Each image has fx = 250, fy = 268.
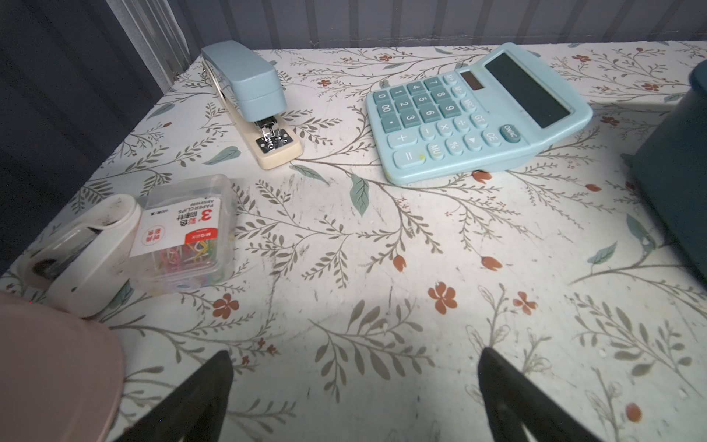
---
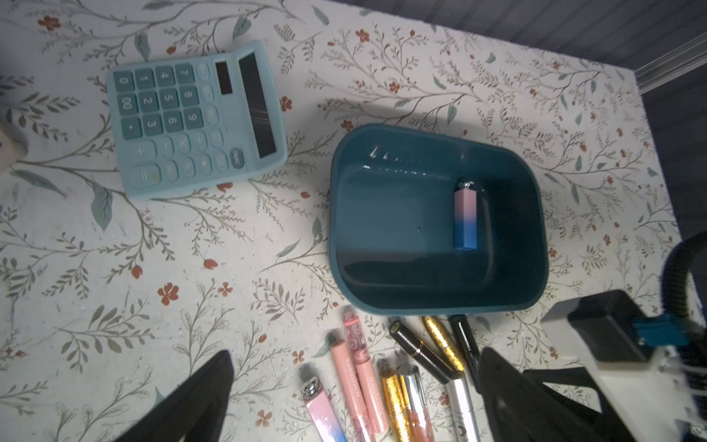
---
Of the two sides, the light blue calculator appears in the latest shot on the left.
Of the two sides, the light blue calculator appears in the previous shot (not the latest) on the right.
